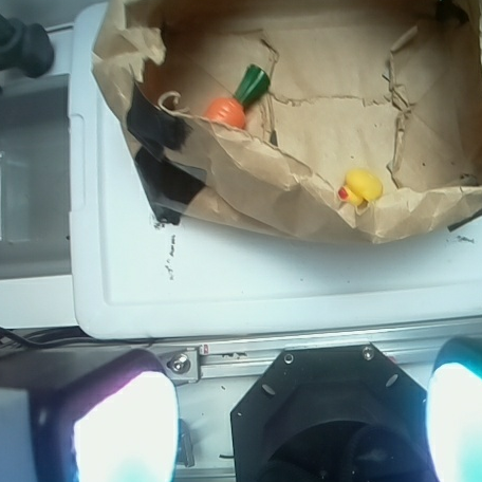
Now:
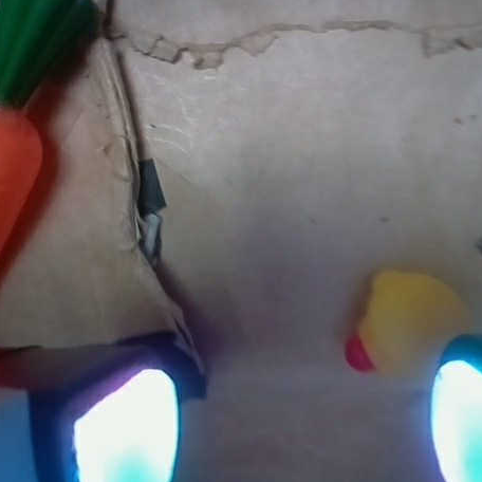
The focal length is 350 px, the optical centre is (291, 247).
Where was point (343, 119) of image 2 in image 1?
[337, 123]
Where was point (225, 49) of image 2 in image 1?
[301, 101]
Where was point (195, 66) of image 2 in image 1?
[292, 105]
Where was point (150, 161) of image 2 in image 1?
[275, 131]
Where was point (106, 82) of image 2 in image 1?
[264, 106]
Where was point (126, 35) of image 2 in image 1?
[272, 94]
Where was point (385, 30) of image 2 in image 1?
[351, 98]
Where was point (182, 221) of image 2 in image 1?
[282, 151]
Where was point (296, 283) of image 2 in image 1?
[320, 176]
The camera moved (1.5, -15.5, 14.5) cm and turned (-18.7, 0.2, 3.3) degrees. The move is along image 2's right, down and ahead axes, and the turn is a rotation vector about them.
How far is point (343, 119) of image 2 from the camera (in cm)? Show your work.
Same point in image 1: (337, 123)
Lens distortion: small
With the camera's turn undone = (337, 123) rotated by (18.7, -0.2, -3.3) degrees = (332, -32)
Shift in y = -32 − 119 = -151 px
Pixels from centre = -32 − 247 = -279 px
Depth = (focal length × move down − pixels from centre × move ahead) / shift = (350 × (-15.5) − (-279) × 14.5) / (-151) = (-5425 − (-4045.5)) / (-151) = -1379.5 / (-151) = 9.1 cm
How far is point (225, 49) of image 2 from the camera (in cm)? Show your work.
Same point in image 1: (301, 101)
Lens distortion: too large to triangulate
Estimated depth ≈ 8.5 cm
